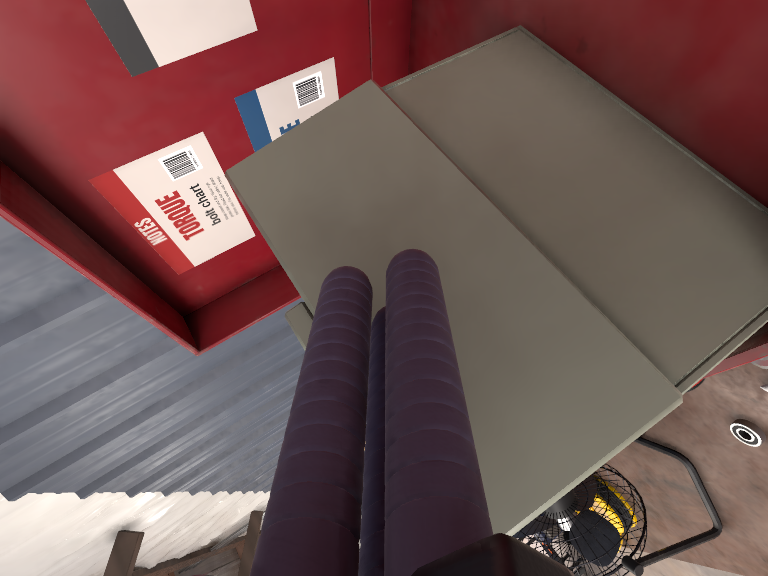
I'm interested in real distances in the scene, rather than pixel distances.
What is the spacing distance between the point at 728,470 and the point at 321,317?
1.39 m

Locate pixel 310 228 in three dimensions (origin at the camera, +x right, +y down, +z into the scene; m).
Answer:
(-0.043, -0.035, 0.239)

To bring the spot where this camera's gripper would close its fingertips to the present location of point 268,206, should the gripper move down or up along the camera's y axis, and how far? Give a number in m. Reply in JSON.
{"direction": "up", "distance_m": 0.049}

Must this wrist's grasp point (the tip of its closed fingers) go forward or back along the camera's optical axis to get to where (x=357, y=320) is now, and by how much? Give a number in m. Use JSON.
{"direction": "back", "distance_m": 0.032}

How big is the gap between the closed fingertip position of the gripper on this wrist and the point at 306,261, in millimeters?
102

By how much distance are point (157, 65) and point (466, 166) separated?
26.6 cm

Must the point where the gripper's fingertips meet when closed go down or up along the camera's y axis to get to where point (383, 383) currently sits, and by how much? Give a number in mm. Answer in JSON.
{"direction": "down", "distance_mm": 27}

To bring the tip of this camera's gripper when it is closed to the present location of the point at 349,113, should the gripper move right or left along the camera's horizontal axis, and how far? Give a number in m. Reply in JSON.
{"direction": "left", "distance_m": 0.023}

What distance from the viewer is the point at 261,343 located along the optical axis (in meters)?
1.01

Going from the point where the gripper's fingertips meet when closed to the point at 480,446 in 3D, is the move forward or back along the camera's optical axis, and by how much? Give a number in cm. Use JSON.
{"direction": "forward", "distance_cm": 4.3}

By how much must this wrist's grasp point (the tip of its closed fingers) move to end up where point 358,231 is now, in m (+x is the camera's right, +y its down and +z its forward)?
(-0.015, -0.032, 0.093)

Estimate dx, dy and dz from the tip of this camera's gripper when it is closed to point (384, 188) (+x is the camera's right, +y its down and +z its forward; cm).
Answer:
(0.0, -5.8, 10.0)

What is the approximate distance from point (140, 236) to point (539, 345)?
17.08 inches

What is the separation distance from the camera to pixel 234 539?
337.3cm

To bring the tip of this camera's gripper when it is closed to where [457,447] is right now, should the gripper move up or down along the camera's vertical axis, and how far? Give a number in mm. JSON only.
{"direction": "down", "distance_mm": 28}

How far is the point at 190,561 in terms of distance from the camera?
2888mm

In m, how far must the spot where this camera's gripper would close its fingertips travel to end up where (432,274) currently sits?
0.03

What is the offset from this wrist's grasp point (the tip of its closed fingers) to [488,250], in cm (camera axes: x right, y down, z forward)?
(5.6, -1.9, 7.7)

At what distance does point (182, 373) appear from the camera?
90.1 cm

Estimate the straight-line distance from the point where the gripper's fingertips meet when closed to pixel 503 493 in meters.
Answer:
0.11
